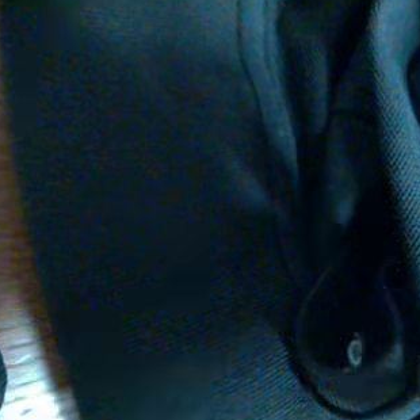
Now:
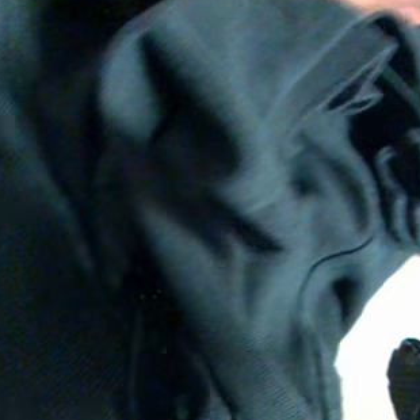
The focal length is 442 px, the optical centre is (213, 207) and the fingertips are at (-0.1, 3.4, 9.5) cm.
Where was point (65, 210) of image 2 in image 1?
[291, 137]
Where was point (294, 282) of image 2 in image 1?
out of view
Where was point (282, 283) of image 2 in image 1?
out of view
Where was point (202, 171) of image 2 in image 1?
out of view
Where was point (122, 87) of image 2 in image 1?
[401, 1]
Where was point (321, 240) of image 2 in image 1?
out of view
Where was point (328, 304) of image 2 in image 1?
out of view
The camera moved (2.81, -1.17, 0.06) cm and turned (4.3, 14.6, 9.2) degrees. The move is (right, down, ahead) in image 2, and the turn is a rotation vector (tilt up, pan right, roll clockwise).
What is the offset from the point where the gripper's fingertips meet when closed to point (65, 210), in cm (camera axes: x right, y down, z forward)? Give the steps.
Match in image 1: (291, 137)
Lens distortion: small
With the camera's turn undone = (291, 137) rotated by (-4.3, -14.6, -9.2) degrees = (168, 169)
Shift in x = 168 - 65 = 103 px
Pixels from centre = 168 - 213 = -45 px
Depth = (focal length · move right - pixels from centre · move ahead) / shift = (442 · 2.81 - (-45) · 0.06) / 103 = (1242.02 - (-2.7)) / 103 = 1244.72 / 103 = 12.1 cm
Right of the camera = (x - centre x) · depth / focal length = (65 - 213) · 12.1 / 442 = -4.1 cm
Down from the camera = (y - centre y) · depth / focal length = (210 - 207) · 12.1 / 442 = 0.1 cm
Offset = (right, down, depth) - fingertips = (-4.1, 0.1, 12.1) - (-0.1, 3.4, 9.5) = (-4.0, -3.3, 2.6) cm
Between the fingers? no
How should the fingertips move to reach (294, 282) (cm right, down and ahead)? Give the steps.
Match in image 1: out of view, so can't triangulate
Depth by eye ≈ 14.1 cm
Right of the camera = (x - centre x) · depth / focal length = (294 - 213) · 14.1 / 442 = 2.6 cm
Down from the camera = (y - centre y) · depth / focal length = (282 - 207) · 14.1 / 442 = 2.4 cm
Offset = (right, down, depth) - fingertips = (2.6, 2.4, 14.1) - (-0.1, 3.4, 9.5) = (2.7, -1.0, 4.6) cm
Between the fingers? no
